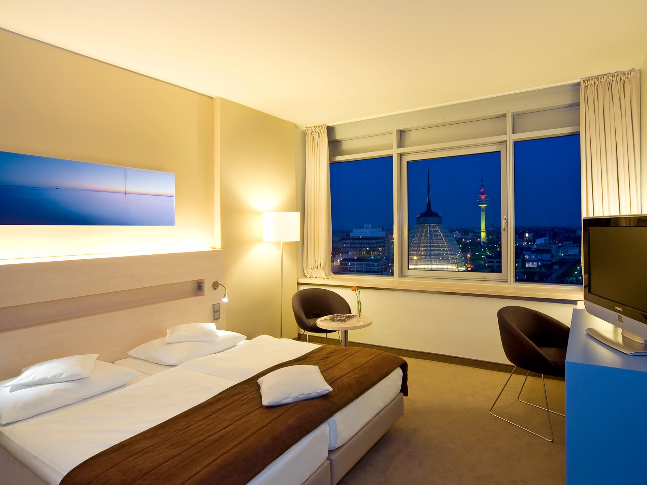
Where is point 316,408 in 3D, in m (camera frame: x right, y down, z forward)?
(-0.04, 0.89, 2.13)

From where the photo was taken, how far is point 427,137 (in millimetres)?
4874

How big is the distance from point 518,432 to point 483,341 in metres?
1.37

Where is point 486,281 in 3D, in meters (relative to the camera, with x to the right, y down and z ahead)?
(1.86, 0.45, 4.51)

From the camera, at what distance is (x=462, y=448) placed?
265 centimetres

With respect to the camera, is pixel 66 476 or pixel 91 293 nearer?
pixel 66 476

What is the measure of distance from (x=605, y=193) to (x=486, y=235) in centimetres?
125

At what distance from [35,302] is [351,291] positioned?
3.00m

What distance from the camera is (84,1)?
8.17 feet

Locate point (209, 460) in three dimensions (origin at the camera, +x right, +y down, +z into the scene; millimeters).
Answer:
(-472, 902, 1667)

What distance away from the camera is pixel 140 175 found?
353 centimetres

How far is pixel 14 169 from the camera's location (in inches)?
110

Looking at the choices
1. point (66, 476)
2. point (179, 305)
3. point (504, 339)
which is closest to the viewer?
point (66, 476)

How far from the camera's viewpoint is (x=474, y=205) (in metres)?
4.65

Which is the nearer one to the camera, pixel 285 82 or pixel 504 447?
pixel 504 447

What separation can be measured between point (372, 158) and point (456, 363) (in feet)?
9.03

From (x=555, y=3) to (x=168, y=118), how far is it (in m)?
3.24

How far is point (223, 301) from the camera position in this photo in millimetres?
4122

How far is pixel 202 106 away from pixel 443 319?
3405 mm

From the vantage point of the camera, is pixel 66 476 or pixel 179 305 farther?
pixel 179 305

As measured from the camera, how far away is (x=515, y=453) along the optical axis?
101 inches

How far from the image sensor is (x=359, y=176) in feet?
18.0

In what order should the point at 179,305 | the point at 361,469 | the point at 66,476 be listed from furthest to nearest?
the point at 179,305
the point at 361,469
the point at 66,476
